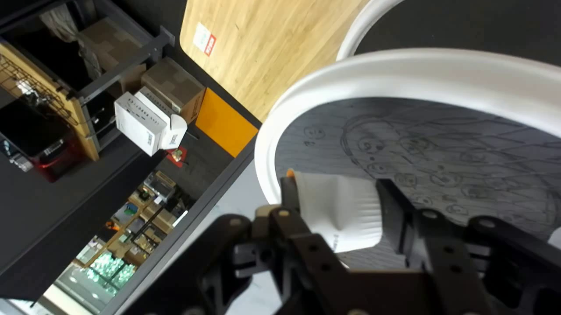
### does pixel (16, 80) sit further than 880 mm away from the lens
yes

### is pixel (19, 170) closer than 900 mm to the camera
no

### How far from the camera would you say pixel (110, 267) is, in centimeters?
I'd say 436.7 cm.

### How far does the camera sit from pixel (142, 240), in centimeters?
432.9 cm or so.

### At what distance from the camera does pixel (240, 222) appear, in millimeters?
It's about 118 mm away.

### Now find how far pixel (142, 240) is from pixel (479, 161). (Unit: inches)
My estimate is 186.2 in.

